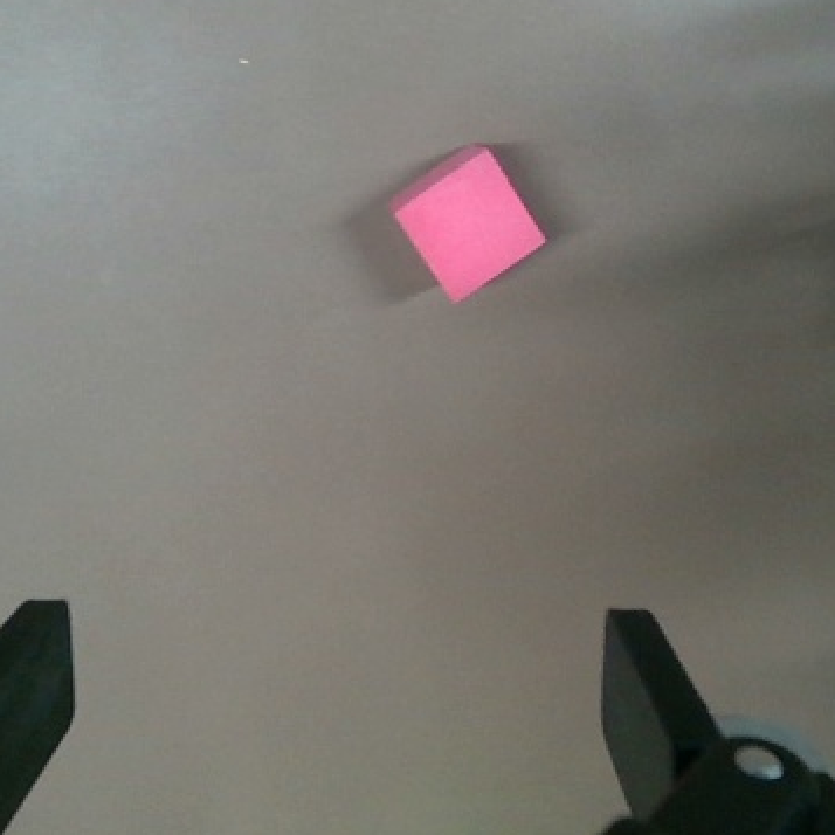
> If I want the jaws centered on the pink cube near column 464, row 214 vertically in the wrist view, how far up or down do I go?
3.5 inches up
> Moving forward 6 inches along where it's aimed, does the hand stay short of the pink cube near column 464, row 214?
Yep
